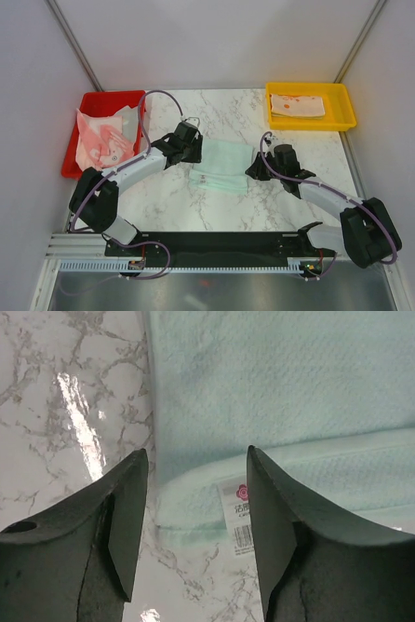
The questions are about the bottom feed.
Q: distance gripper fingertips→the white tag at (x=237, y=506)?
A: 9.3 cm
